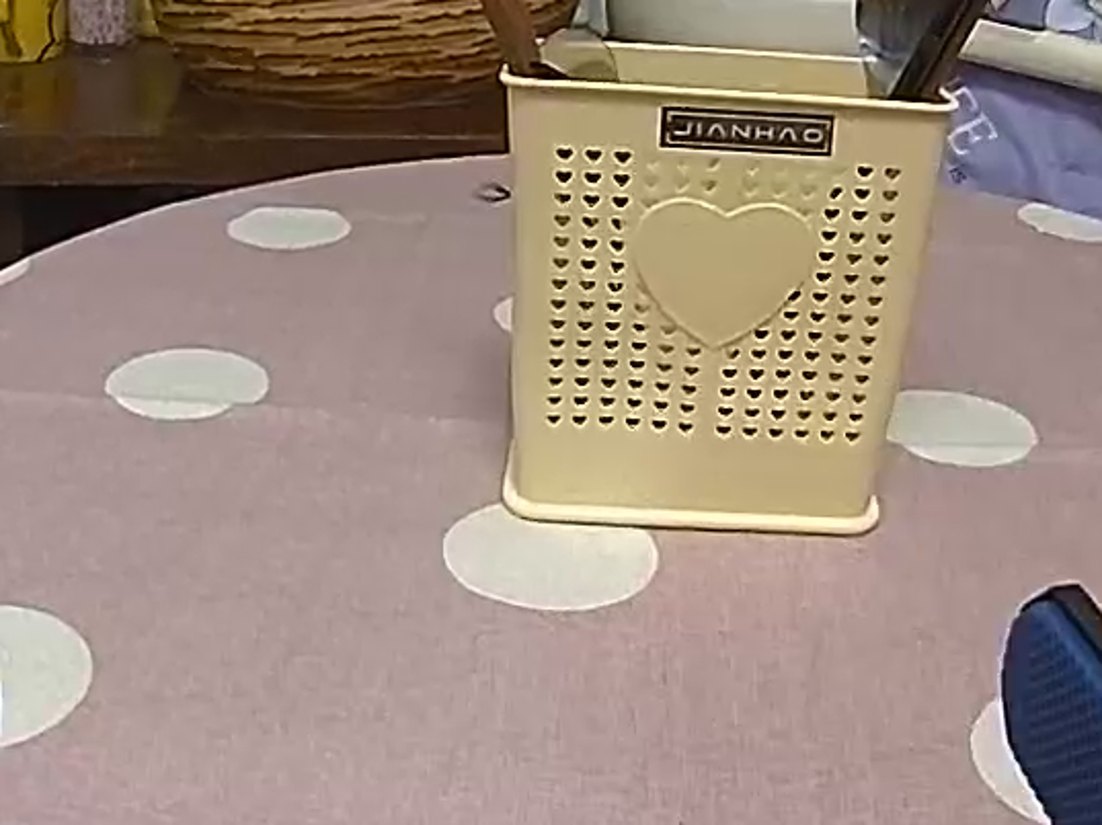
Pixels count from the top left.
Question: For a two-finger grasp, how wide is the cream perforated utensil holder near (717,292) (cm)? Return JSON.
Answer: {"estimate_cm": 13}

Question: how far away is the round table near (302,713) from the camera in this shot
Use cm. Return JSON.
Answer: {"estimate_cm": 33}

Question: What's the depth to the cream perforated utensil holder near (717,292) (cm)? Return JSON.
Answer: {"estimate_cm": 40}

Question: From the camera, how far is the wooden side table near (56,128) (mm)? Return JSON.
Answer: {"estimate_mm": 925}

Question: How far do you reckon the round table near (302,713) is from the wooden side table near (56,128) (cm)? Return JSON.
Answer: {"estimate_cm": 69}

